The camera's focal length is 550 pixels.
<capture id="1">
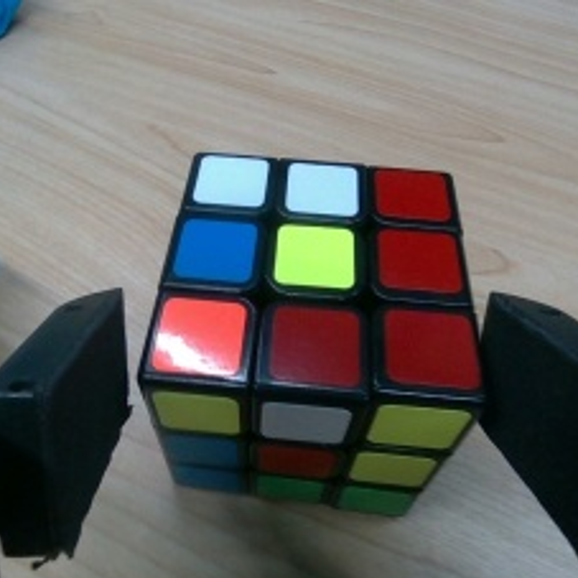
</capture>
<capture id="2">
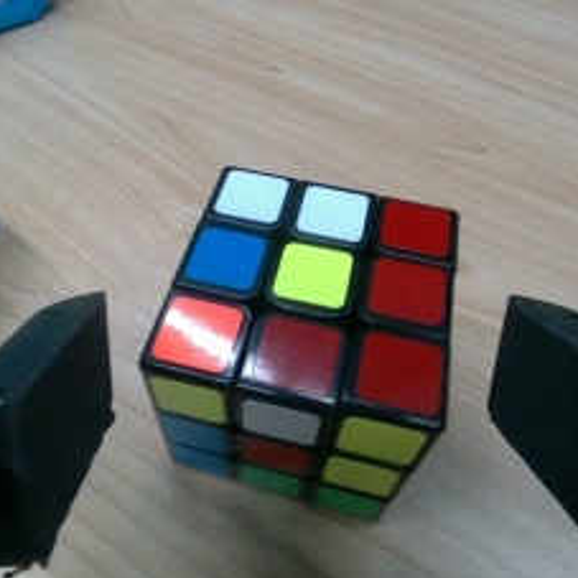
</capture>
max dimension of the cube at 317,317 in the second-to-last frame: 2.9 inches
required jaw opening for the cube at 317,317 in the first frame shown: 1.9 inches
